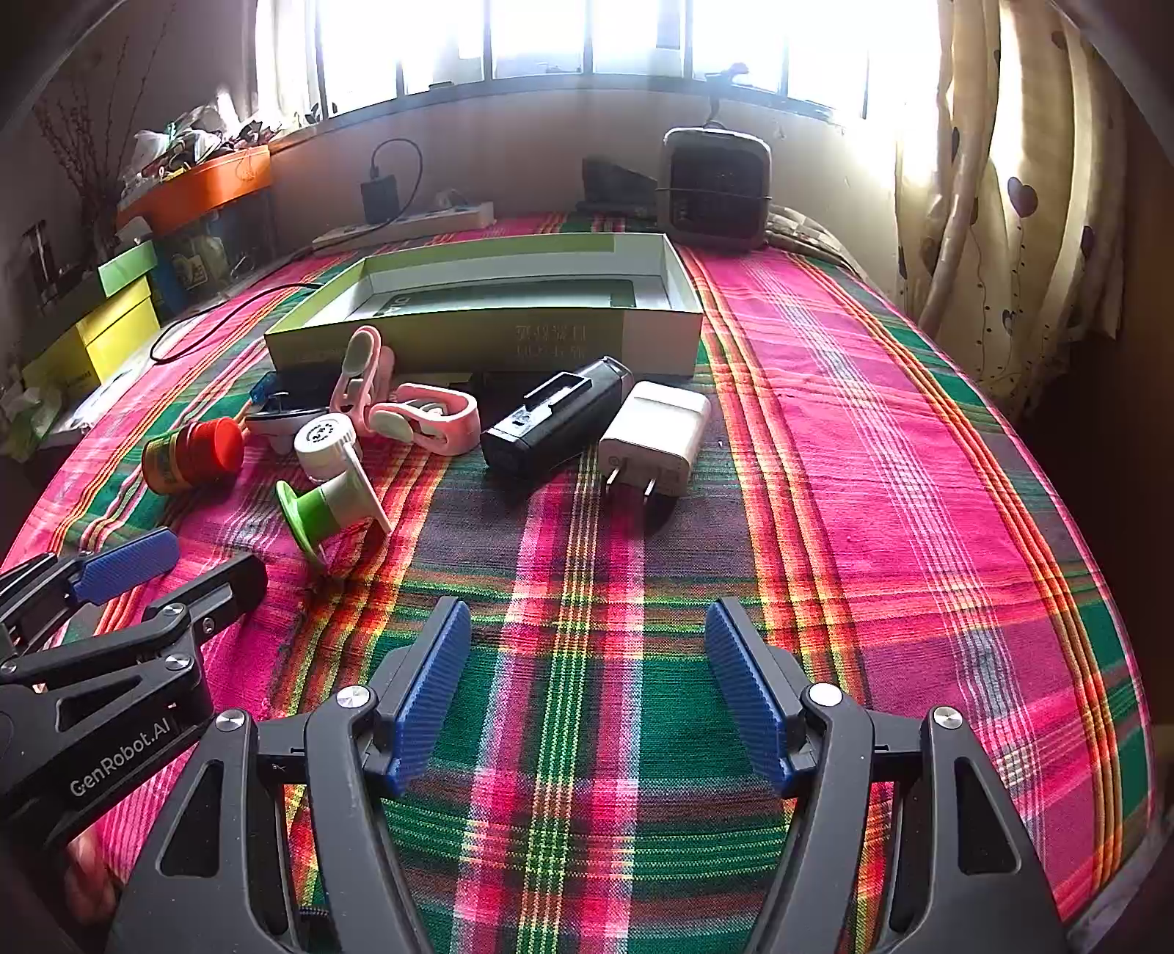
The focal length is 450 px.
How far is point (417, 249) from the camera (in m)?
0.30
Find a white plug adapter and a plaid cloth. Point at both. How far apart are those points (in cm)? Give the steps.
White plug adapter: pixel (650, 445), depth ≈ 15.0 cm
Plaid cloth: pixel (882, 525), depth ≈ 14.7 cm
Difference across the image ≈ 9.7 cm
Depth difference = 15.0 - 14.7 = 0.3 cm
Distance = sqrt(difference across the image^2 + depth difference^2) = sqrt(9.7^2 + 0.3^2) = 9.7 cm
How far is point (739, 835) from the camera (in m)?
0.08
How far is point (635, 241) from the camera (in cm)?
29.6
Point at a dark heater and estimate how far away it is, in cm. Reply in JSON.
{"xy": [715, 173], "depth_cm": 35.3}
